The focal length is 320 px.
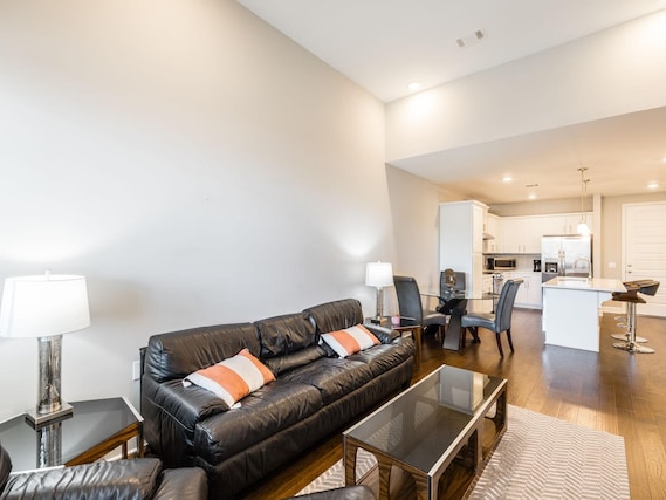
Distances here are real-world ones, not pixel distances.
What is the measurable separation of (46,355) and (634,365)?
5749 mm

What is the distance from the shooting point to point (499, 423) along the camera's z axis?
2477mm

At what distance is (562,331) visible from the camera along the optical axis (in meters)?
4.70

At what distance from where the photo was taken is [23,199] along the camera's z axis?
1.93m

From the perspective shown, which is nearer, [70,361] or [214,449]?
[214,449]

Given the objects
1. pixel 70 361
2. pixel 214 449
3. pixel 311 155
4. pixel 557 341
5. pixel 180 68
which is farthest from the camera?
pixel 557 341

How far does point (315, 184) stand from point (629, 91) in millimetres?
3236

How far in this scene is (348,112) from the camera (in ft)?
13.9

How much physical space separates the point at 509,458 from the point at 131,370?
106 inches

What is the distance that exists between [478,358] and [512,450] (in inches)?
81.4

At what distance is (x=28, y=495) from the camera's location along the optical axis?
46.5 inches

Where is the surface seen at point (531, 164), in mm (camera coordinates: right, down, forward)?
(3018, -1295, 4785)

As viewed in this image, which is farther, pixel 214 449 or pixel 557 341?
pixel 557 341

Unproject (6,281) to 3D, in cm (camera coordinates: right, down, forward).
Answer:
(-163, 16, 166)

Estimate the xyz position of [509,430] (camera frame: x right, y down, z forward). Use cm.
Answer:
(140, 142, 250)

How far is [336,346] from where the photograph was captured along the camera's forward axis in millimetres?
3081

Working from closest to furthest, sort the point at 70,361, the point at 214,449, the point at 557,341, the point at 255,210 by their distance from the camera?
the point at 214,449 < the point at 70,361 < the point at 255,210 < the point at 557,341

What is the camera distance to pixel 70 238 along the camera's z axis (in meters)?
2.08

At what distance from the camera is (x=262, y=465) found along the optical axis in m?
1.93

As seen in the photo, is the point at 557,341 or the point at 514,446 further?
the point at 557,341

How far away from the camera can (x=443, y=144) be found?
4.25 m

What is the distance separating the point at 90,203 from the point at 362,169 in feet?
10.4

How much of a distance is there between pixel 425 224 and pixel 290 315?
3750 mm
